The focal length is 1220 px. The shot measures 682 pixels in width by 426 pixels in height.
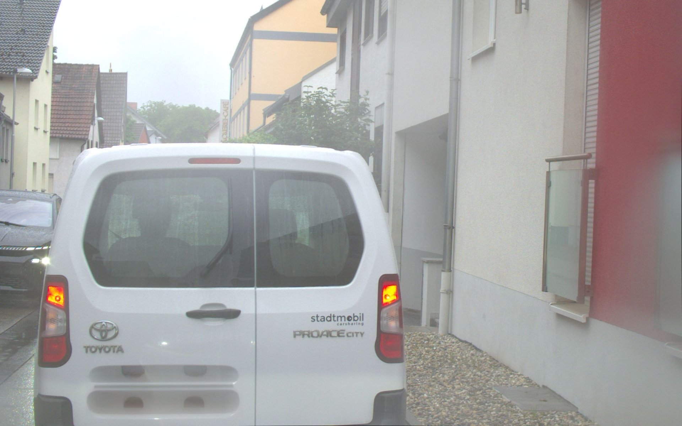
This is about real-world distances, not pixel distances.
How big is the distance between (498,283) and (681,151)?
5.07 meters

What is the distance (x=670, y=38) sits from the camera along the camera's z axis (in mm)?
7257

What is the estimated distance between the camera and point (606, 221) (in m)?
8.38

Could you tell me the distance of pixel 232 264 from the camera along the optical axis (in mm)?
5537

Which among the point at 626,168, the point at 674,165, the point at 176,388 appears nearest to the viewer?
the point at 176,388

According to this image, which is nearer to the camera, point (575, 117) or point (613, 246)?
point (613, 246)

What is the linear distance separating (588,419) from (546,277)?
1.70 metres

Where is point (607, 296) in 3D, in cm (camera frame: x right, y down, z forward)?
(185, 60, 837)

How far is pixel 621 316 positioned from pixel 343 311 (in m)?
3.04

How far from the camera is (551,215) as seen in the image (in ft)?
32.9

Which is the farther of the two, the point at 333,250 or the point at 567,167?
the point at 567,167

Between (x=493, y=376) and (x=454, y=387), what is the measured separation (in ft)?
2.42

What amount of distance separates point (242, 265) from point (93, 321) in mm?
713

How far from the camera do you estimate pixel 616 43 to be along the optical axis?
8341 mm

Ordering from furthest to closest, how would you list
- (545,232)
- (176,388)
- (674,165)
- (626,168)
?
(545,232) > (626,168) > (674,165) > (176,388)

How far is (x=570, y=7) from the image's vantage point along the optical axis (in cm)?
961

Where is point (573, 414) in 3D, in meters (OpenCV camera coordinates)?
(1.68, 1.47, 8.74)

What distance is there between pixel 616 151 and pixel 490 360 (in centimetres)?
386

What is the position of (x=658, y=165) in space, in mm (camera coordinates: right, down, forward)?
(1952, -259, 7419)

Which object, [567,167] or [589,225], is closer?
[589,225]

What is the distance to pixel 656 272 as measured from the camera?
7.36 meters

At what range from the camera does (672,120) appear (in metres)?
7.09

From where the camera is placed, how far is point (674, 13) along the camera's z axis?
7180mm
